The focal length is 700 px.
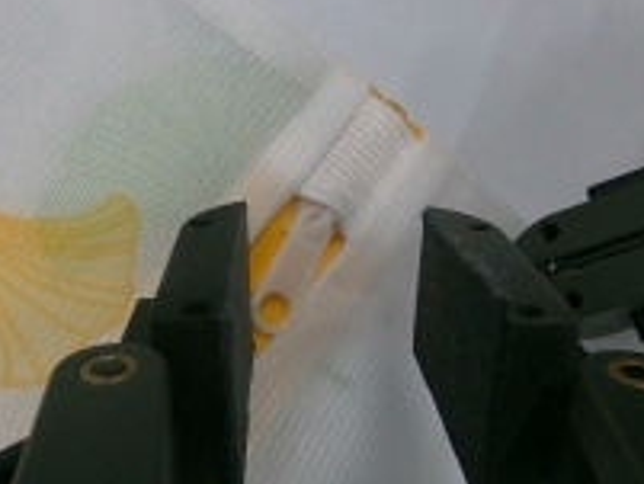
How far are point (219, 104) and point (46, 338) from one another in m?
0.048

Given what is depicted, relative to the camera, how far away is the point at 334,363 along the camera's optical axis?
11.0cm

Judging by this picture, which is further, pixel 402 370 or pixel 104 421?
pixel 402 370

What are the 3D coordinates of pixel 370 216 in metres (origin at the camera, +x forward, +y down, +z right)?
(0.119, -0.004, 0.008)

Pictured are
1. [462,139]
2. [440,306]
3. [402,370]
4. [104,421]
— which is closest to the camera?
[104,421]

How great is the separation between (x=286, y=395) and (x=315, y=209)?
3.0cm

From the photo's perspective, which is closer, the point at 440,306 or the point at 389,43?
the point at 440,306

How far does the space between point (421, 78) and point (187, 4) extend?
4.7 centimetres

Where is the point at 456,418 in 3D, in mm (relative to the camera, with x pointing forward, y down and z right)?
(83, 21, 16)

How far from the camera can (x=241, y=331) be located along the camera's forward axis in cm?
8.0

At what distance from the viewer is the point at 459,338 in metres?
0.083

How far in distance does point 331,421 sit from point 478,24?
9.0 cm

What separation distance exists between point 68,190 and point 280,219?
32 millimetres

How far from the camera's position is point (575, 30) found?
0.161 metres

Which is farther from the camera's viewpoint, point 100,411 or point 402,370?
point 402,370

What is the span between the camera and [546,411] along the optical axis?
0.237 feet

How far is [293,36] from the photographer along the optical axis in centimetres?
12.6

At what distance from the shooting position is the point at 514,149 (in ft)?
0.466

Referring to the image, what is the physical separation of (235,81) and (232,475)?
0.070 m

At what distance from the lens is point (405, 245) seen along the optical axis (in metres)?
0.122

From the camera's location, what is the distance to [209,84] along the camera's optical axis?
0.117m

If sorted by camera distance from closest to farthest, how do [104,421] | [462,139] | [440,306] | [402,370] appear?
[104,421]
[440,306]
[402,370]
[462,139]

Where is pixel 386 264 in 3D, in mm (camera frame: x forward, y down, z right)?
(119, 4, 11)
